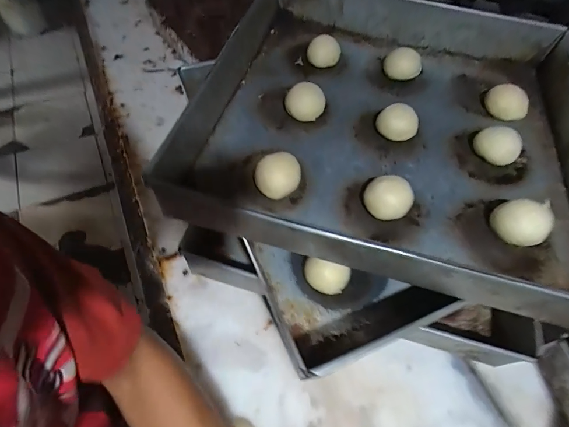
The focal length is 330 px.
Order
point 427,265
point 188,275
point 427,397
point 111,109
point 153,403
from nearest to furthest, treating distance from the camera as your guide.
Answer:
point 427,265
point 153,403
point 427,397
point 188,275
point 111,109

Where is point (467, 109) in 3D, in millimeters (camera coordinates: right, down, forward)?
(248, -141, 447)

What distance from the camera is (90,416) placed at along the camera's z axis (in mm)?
365

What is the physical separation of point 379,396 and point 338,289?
7.21 inches

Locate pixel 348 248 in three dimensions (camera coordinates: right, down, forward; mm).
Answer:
(51, 28, 263)

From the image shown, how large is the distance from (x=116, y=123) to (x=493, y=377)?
777mm

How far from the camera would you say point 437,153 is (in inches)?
15.32

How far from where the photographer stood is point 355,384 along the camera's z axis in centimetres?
43.3

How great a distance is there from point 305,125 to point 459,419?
42.4cm

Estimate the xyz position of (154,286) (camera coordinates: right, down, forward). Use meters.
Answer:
(-0.203, 0.114, 0.514)

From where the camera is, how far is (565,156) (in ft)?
1.230

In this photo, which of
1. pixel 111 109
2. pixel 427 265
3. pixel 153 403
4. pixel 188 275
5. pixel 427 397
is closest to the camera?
pixel 427 265

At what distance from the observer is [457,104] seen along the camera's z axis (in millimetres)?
448

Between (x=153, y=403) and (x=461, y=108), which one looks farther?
(x=461, y=108)

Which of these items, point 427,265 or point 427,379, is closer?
point 427,265

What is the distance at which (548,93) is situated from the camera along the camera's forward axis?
431mm

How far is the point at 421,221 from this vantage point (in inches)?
13.11

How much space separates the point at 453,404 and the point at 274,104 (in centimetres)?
45.7

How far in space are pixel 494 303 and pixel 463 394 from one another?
24.5 cm

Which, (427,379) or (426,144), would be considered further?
(427,379)

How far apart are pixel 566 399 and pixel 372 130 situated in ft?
1.393

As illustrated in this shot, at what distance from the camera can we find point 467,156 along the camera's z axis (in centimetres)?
38.8

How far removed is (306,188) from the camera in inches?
13.54
